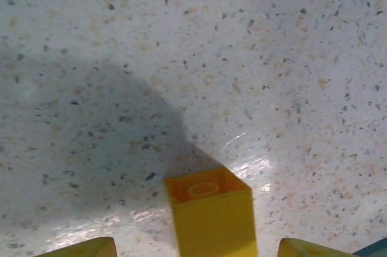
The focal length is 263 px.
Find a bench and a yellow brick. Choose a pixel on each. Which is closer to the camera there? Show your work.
Bench: at (313, 96), depth ≈ 12.7 cm
Yellow brick: at (212, 230), depth ≈ 9.9 cm
Compare the depths: 9.9 < 12.7
Answer: yellow brick
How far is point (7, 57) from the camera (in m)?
0.098
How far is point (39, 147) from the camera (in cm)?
10.7
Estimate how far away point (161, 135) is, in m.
0.117
